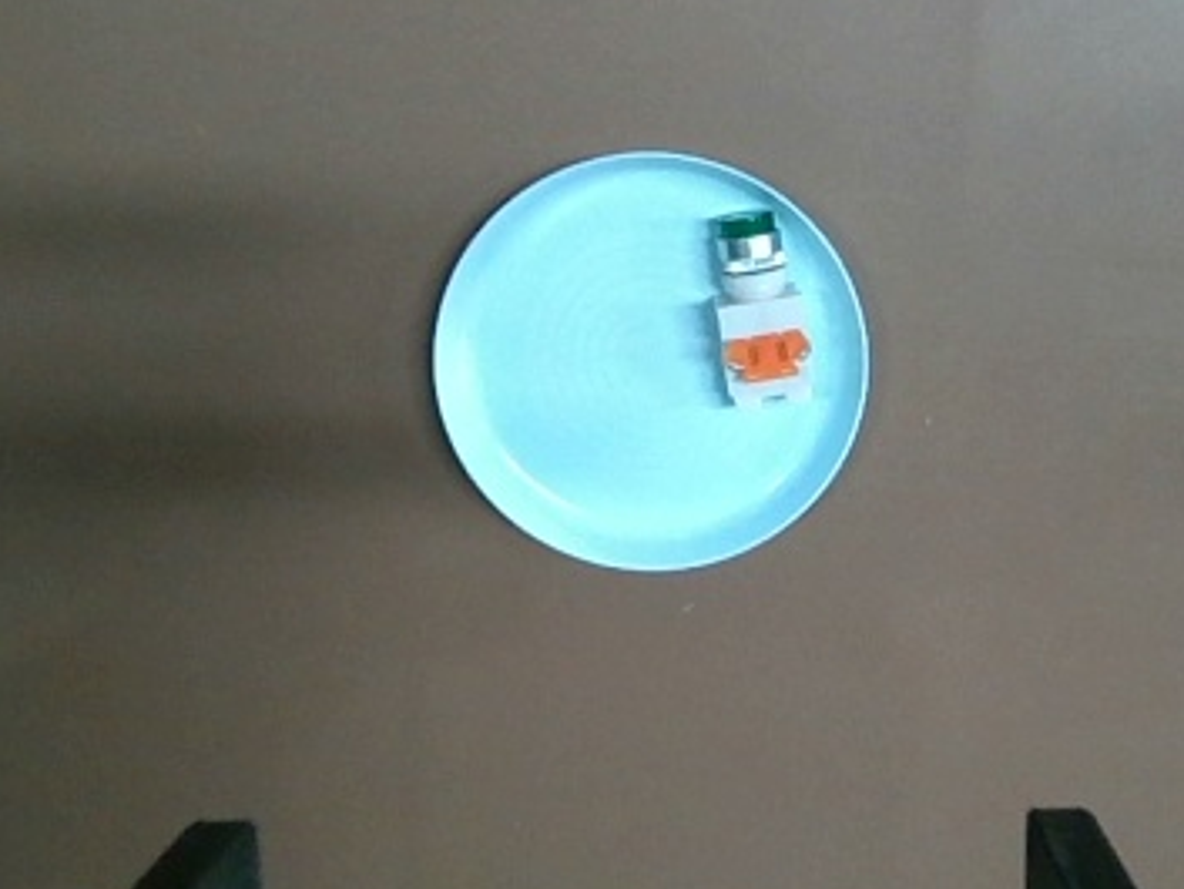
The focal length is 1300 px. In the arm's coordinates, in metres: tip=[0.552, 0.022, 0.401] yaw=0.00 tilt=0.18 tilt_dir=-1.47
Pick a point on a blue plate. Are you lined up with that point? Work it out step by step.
Blue plate: at (598, 431)
Going straight down, the gripper lands at: (689, 253)
Offset right in the image ≈ -0.042 m
Offset up in the image ≈ -0.077 m
Image right, in the arm's axes = (cos(yaw), sin(yaw)) = (cos(0.00), sin(0.00)) = (1.000, 0.000)
Image up, in the arm's axes = (-sin(yaw), cos(yaw)) = (0.000, 1.000)
Move = offset right · image right + offset up · image up = -0.042 · (1.000, 0.000) + (-0.077) · (0.000, 1.000) = (-0.042, -0.077) m
Goal = tip + move = (0.552, 0.022) + (-0.042, -0.077) = (0.510, -0.055) m
Distance to move = √((-0.042)² + (-0.077)²) = 0.088 m
Lined up (within 0.02 m)? 0.088 ≥ 0.02, so no
